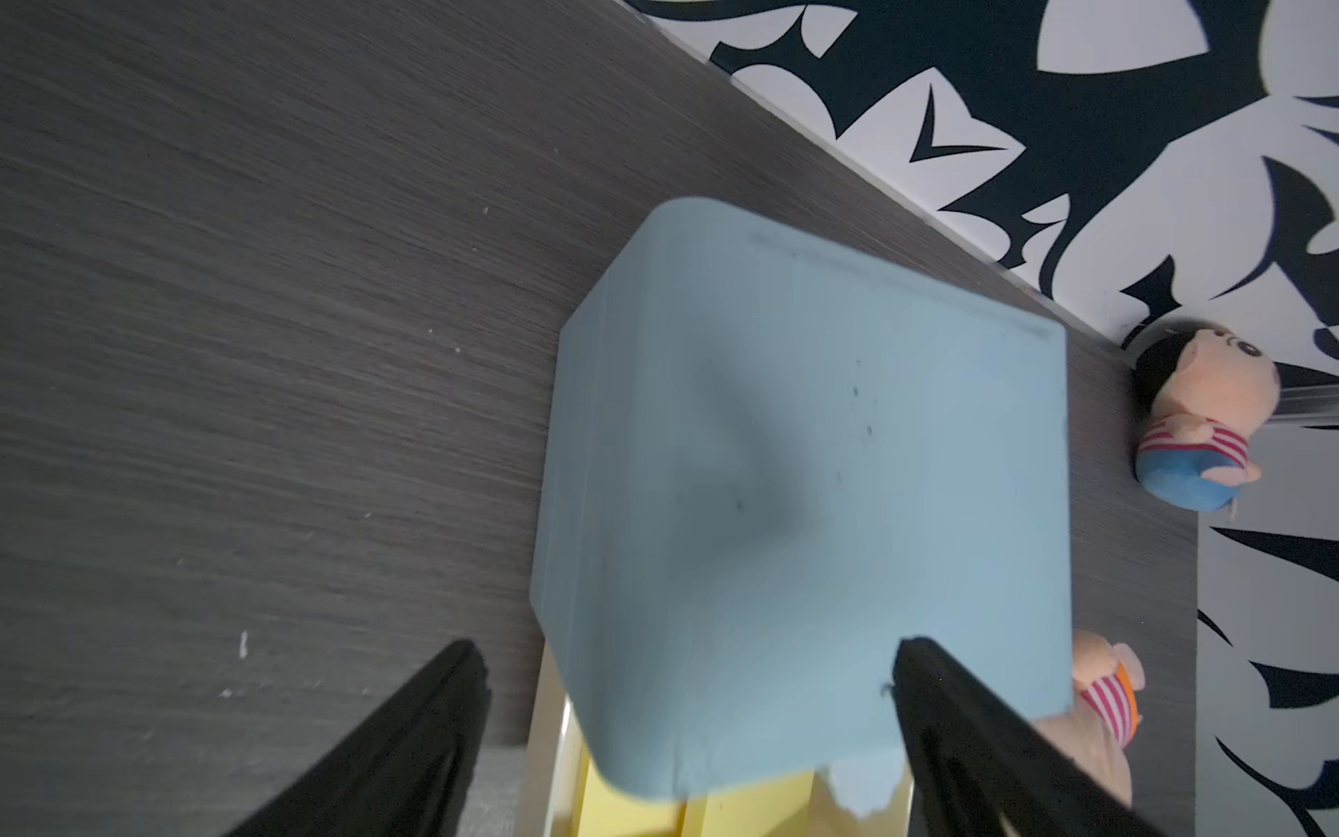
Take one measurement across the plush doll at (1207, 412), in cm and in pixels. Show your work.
Real size ≈ 17.0 cm
Opposite edges: (1207, 328), (1207, 510)
Size in pixels = 510 − 328 = 182 px
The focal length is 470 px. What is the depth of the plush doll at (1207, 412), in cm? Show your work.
Distance from the camera = focal length × real size / size in pixels = 470 × 17.0 / 182 = 43.9 cm
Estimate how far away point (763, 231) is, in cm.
12.2
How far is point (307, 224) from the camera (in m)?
0.220
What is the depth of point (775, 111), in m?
0.360
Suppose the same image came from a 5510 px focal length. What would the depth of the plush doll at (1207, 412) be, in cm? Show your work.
Distance from the camera = focal length × real size / size in pixels = 5510 × 17.0 / 182 = 514.7 cm
